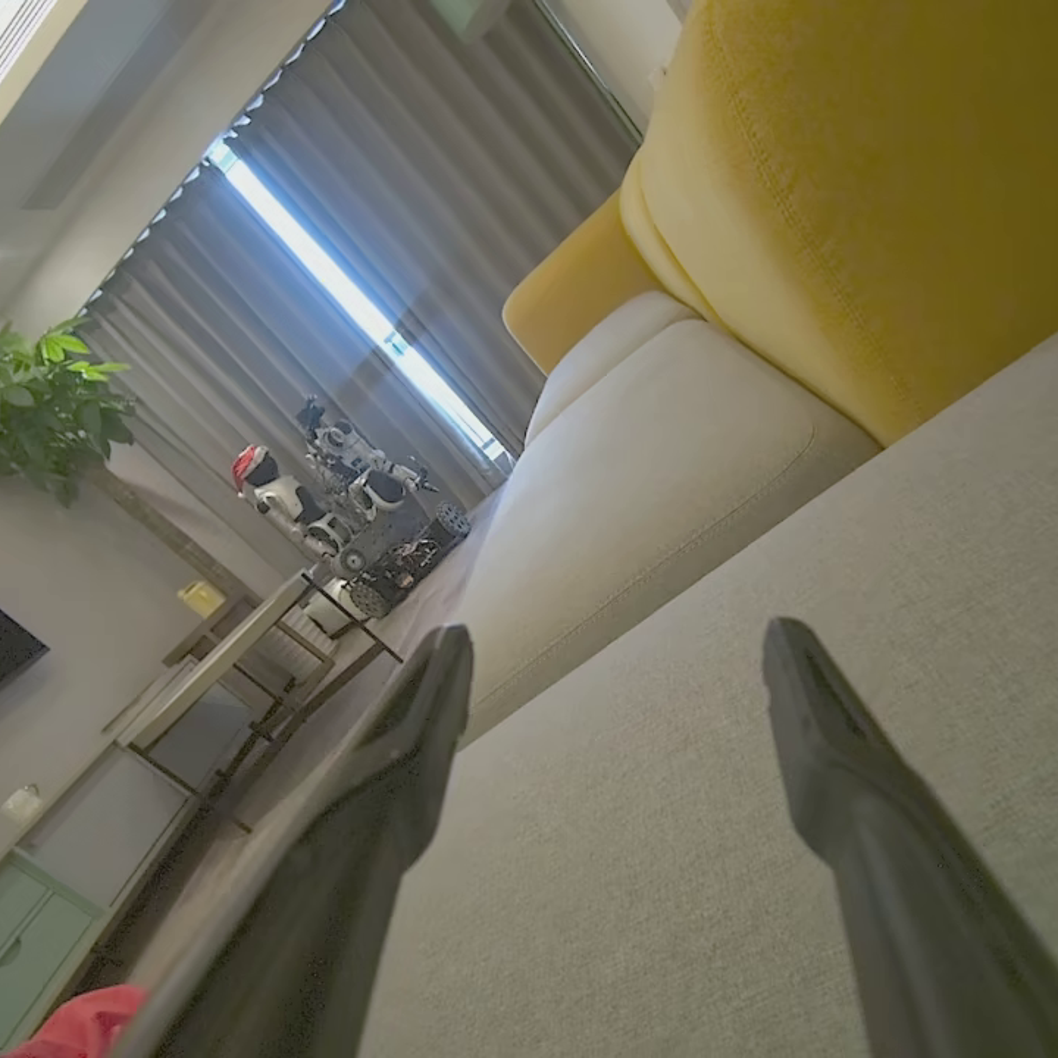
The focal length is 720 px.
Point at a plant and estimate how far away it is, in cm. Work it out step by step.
Pixel: (36, 401)
Edge pixels: (30, 341), (40, 488)
Size in pixels = √((40 − 30)² + (488 − 341)²) = 147 px
Real size ≈ 62.8 cm
Depth = focal length × real size ÷ size in pixels = 720 × 62.8 ÷ 147 = 307.6 cm
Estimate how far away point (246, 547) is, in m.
4.039
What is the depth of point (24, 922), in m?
1.912
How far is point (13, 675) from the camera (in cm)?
251.9
